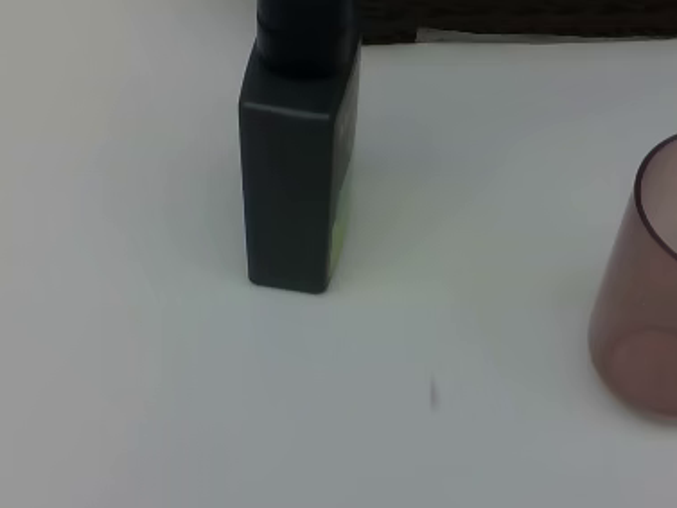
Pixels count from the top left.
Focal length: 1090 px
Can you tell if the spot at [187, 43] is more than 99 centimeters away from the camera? Nope
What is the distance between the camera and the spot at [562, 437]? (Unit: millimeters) 408 millimeters
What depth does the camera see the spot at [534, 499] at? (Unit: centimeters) 39.1 centimeters
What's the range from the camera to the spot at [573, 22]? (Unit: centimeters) 54.0 centimeters
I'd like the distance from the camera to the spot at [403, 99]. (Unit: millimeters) 526 millimeters
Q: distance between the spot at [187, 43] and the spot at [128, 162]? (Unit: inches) 3.3 inches
